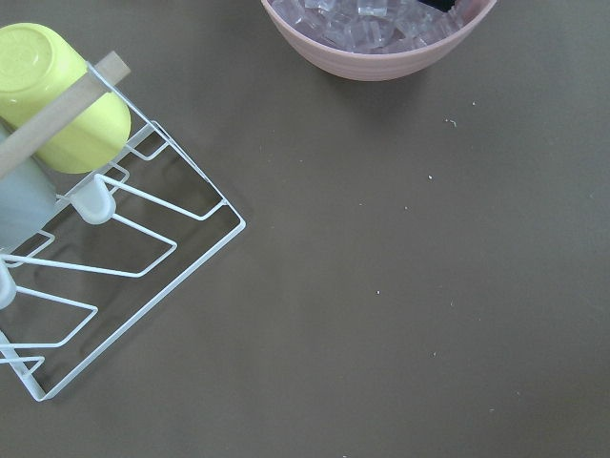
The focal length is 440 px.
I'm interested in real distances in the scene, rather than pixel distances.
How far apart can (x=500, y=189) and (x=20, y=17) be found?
50.1cm

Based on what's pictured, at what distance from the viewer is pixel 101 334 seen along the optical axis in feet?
1.260

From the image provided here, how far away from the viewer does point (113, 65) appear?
0.785 ft

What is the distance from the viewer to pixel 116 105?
31.3cm

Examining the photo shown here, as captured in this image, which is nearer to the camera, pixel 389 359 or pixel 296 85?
pixel 389 359

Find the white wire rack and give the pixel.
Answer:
(143, 272)

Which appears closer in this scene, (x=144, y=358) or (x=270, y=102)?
(x=144, y=358)

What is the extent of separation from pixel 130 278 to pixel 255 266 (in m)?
0.112

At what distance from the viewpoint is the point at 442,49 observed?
322mm

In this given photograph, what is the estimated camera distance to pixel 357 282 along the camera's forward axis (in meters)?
0.376

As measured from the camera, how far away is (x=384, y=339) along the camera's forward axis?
366 millimetres

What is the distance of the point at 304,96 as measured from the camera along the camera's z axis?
1.351ft

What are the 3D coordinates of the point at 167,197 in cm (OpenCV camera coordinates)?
(-12.5, -3.1, 40.3)

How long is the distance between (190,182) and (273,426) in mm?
221

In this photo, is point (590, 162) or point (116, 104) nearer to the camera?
point (116, 104)

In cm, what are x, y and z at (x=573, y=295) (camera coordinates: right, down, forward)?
(21.9, 5.2, 36.2)

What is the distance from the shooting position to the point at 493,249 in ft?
1.225

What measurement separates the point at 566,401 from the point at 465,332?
92 millimetres
